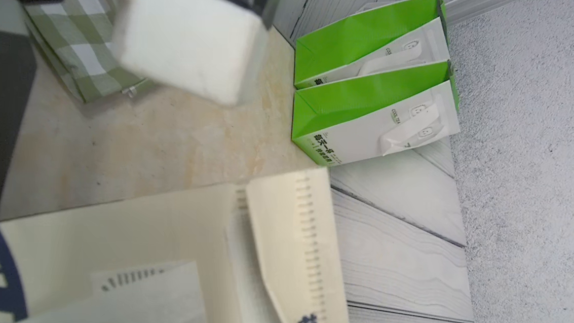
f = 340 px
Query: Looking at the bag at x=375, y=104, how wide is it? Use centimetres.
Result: 25.5 cm
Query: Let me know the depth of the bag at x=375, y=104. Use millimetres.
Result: 524 mm
